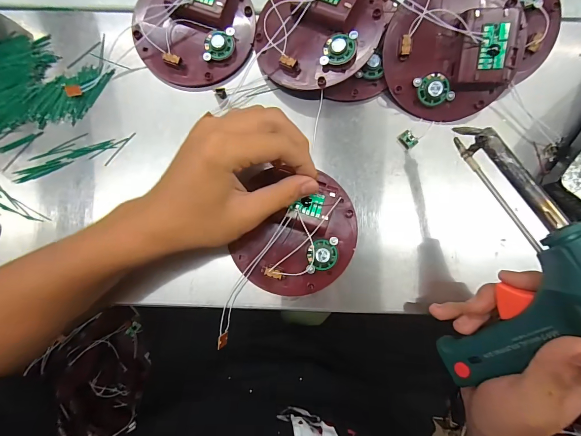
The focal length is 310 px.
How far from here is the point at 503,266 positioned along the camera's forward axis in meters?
0.286

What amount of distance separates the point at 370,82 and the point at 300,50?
0.075 m

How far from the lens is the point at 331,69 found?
28.6 centimetres

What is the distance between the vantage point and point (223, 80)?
312 millimetres

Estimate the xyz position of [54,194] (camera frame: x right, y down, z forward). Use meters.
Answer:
(-0.258, -0.026, 0.335)

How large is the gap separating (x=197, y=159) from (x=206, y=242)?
0.061m

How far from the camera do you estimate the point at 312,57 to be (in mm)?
292

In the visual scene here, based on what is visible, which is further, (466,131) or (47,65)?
(47,65)

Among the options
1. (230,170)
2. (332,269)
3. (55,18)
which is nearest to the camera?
(230,170)

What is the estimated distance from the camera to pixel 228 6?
0.301 meters

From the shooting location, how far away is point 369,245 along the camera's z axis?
1.416ft

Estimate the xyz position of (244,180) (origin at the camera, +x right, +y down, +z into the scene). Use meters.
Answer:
(-0.046, -0.038, 0.307)

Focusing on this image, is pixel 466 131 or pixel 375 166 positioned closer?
pixel 466 131

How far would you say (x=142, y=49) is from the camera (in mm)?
308

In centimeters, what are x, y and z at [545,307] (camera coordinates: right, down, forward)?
(16.5, 5.8, 19.8)

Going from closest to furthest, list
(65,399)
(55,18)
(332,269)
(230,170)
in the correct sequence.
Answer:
1. (230,170)
2. (332,269)
3. (55,18)
4. (65,399)

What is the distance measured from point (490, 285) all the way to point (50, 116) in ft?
1.405

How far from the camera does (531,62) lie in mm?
288

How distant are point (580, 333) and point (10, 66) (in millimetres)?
519

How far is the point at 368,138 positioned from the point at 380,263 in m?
0.170

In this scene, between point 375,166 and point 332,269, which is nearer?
point 332,269

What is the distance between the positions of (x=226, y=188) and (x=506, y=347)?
0.230 meters

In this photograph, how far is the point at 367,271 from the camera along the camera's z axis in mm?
432
